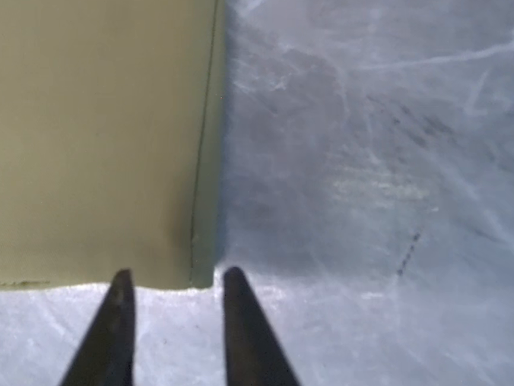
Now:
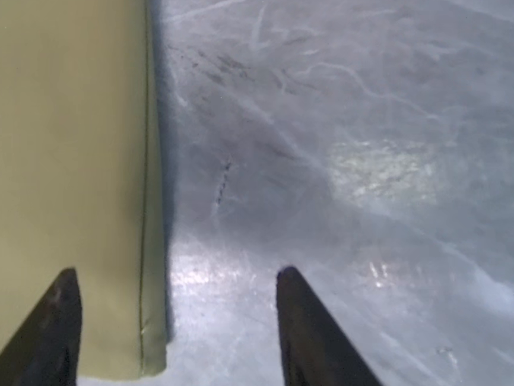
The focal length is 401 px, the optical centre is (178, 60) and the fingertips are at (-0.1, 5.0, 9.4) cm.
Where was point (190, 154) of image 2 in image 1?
[375, 217]
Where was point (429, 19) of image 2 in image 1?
out of view
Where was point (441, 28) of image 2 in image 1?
out of view
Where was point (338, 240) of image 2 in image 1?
out of view
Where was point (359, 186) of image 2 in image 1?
out of view
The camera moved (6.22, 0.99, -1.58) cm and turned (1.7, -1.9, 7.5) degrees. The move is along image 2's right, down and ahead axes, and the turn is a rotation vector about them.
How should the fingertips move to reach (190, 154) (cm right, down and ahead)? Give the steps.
Match in image 1: (375, 217)
Lens distortion: small
With the camera's turn undone = (375, 217) rotated by (-1.7, 1.9, -7.5) degrees = (414, 205)
Shift in x = 414 - 190 = 224 px
Pixels from centre = 414 - 178 = 236 px
Depth = (focal length × move right - pixels from centre × move ahead) / shift = (401 × 6.22 - 236 × (-1.58)) / 224 = (2494.22 - (-372.88)) / 224 = 2867.1 / 224 = 12.8 cm
Right of the camera ≈ 0.4 cm
Down from the camera ≈ 2.8 cm
From the fingertips = (right, down, depth) - fingertips = (0.4, 2.8, 12.8) - (-0.1, 5.0, 9.4) = (0.5, -2.2, 3.4) cm
Between the fingers? no
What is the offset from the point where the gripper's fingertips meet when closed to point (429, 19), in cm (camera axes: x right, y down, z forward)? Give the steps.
Match in image 1: out of view, so can't triangulate
Depth ≈ 11.5 cm
Right of the camera = (x - centre x) × depth / focal length = (429 - 178) × 11.5 / 401 = 7.2 cm
Down from the camera = (y - centre y) × depth / focal length = (19 - 60) × 11.5 / 401 = -1.2 cm
From the fingertips = (right, down, depth) - fingertips = (7.2, -1.2, 11.5) - (-0.1, 5.0, 9.4) = (7.3, -6.2, 2.1) cm
Between the fingers? no
